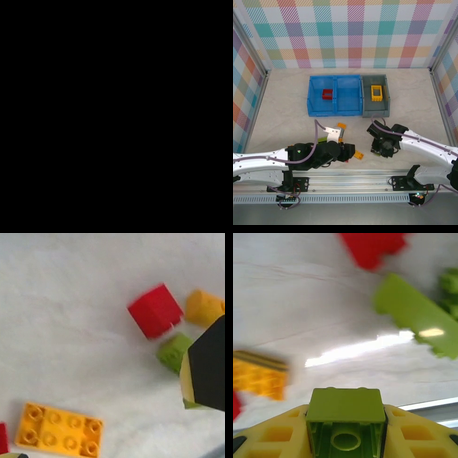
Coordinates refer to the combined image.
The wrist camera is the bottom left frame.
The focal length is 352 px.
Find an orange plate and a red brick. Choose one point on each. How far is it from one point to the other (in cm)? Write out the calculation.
Orange plate: pixel (62, 429), depth ~ 26.0 cm
Red brick: pixel (154, 310), depth ~ 32.8 cm
Difference across the image ~ 12.0 cm
Depth difference = 32.8 - 26.0 = 6.8 cm
Total distance = sqrt(difference across the image**2 + depth difference**2) = sqrt(12.0**2 + 6.8**2) = 13.8 cm
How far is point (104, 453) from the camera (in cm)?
28.9
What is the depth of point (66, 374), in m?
0.297
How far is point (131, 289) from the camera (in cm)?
36.3
